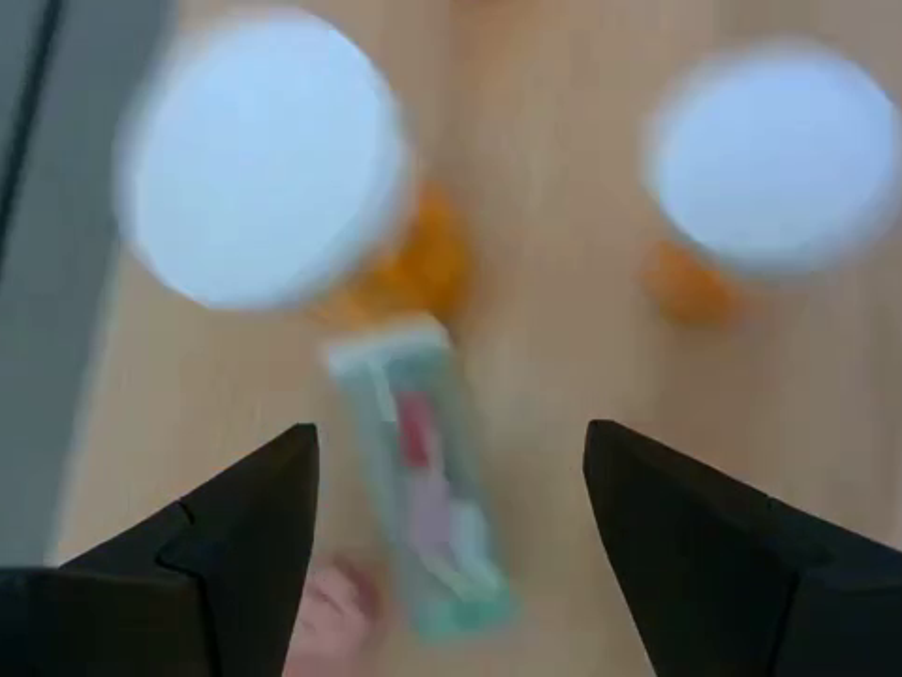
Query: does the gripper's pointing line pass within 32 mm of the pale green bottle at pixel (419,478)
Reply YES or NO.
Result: YES.
